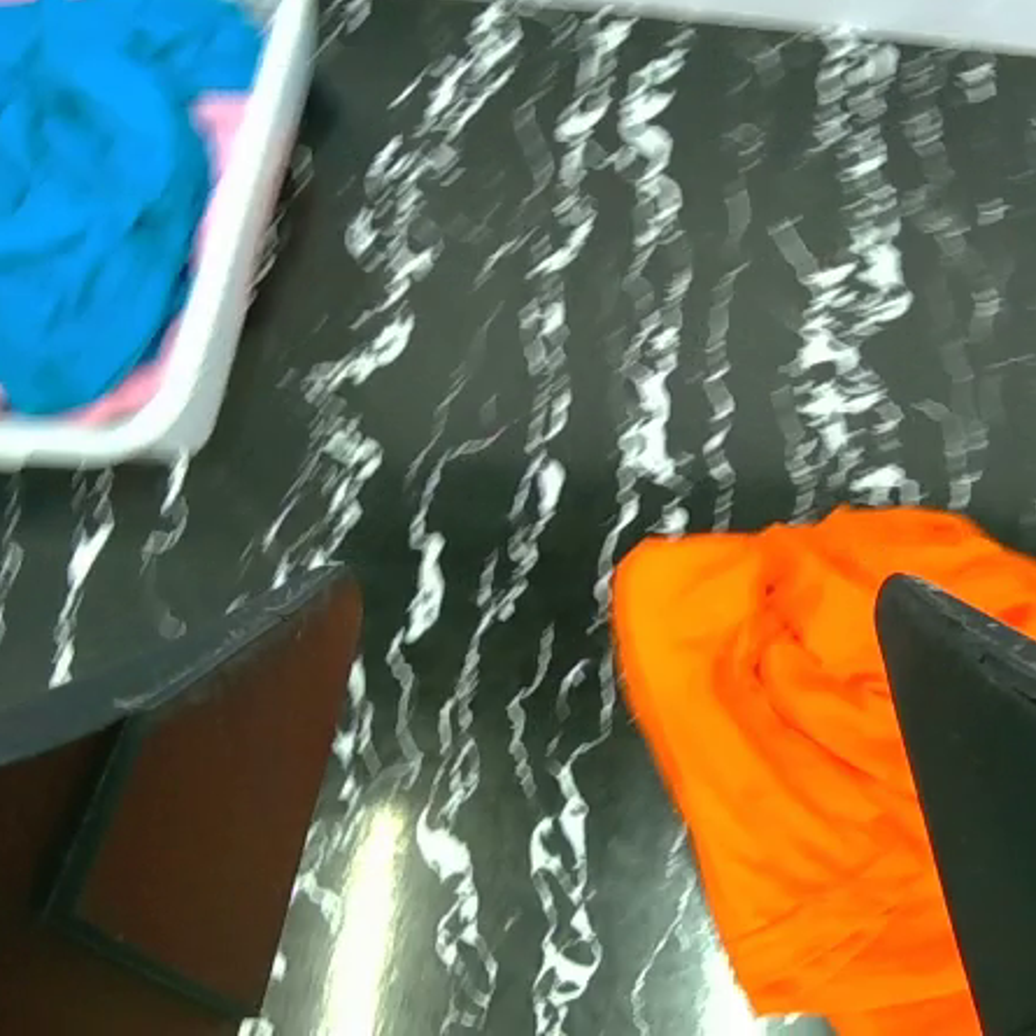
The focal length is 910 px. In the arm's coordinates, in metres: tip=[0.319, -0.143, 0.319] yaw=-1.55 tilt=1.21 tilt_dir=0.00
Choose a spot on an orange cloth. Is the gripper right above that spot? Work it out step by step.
Orange cloth: pixel (753, 669)
Where the gripper would land: (590, 741)
Offset right in the image ≈ 0.075 m
Offset up in the image ≈ 0.031 m
Image right, in the arm's axes = (cos(yaw), sin(yaw)) = (cos(-1.55), sin(-1.55)) = (0.021, -1.000)
Image up, in the arm's axes = (-sin(yaw), cos(yaw)) = (1.000, 0.021)
Move = offset right × image right + offset up × image up = 0.075 × (0.021, -1.000) + 0.031 × (1.000, 0.021) = (0.033, -0.074) m
Goal = tip + move = (0.319, -0.143) + (0.033, -0.074) = (0.352, -0.217) m
Length of the move = √(0.033² + (-0.074)²) = 0.081 m
Lined up (within 0.02 m)? 0.081 ≥ 0.02, so no
